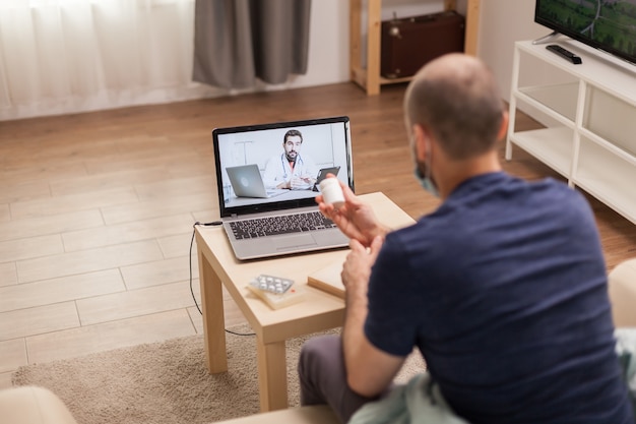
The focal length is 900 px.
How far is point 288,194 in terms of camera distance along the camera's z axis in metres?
2.33

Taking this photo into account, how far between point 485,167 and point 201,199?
7.78 feet

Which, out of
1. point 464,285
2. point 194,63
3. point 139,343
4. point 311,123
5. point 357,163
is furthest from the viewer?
point 194,63

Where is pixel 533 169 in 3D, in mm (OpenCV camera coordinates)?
(959, -189, 3979)

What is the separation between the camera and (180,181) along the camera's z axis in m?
3.88

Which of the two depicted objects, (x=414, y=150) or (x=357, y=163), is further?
(x=357, y=163)

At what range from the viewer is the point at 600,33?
3.47m

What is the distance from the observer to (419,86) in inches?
56.2

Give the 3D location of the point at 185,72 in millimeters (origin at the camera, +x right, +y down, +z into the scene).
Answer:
(-717, -753, 4844)

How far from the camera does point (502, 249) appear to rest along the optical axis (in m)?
1.38

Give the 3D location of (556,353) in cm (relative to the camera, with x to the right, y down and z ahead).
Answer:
(37, 22, 140)

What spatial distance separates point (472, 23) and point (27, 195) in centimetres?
252

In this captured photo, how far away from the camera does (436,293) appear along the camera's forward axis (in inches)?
54.8

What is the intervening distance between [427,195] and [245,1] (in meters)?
1.58

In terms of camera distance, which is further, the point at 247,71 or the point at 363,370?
the point at 247,71

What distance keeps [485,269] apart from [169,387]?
4.67 feet

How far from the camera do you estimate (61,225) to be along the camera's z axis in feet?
11.6

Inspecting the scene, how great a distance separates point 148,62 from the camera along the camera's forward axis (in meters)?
4.74

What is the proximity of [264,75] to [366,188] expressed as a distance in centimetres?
136

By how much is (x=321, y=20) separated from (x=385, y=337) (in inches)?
148

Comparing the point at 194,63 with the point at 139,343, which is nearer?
the point at 139,343

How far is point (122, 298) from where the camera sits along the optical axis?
3010mm

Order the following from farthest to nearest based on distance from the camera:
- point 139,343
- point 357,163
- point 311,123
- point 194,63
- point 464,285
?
point 194,63, point 357,163, point 139,343, point 311,123, point 464,285
